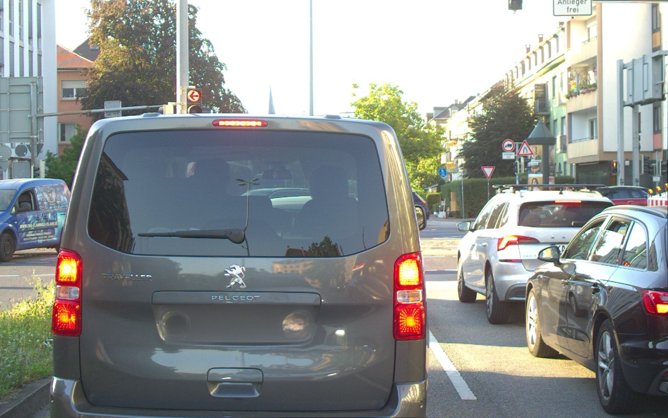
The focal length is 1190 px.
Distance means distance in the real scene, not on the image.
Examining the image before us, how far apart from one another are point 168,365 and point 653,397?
135 inches

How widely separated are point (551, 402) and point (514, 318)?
474cm

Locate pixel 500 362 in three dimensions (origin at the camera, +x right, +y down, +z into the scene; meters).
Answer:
(1.55, 1.44, 10.90)

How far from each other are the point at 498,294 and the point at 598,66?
61.4 m

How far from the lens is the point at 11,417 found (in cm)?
749

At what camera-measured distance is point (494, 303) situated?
1392 centimetres

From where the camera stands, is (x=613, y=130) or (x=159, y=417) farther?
(x=613, y=130)

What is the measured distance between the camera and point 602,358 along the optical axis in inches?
334

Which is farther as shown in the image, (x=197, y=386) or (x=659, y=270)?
(x=659, y=270)

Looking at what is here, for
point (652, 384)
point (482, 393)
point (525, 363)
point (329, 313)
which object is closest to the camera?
point (329, 313)

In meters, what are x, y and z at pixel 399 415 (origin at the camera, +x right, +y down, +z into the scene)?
(0.31, 0.96, 5.48)

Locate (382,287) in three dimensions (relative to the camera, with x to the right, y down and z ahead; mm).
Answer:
(234, 382, 5523)

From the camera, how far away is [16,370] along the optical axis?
7.87 m

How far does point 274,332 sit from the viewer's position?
5482 mm

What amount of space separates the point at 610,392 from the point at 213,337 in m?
3.74

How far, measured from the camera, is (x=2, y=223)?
1016 inches

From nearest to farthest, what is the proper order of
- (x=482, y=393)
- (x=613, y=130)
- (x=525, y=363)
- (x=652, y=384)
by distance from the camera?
(x=652, y=384)
(x=482, y=393)
(x=525, y=363)
(x=613, y=130)

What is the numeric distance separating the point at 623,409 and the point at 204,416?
3.53 m

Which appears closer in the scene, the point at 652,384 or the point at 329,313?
the point at 329,313

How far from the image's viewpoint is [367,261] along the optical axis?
5596 millimetres

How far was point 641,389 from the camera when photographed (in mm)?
7353

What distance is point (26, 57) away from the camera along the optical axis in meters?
78.3

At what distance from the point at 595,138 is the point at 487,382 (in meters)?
65.8
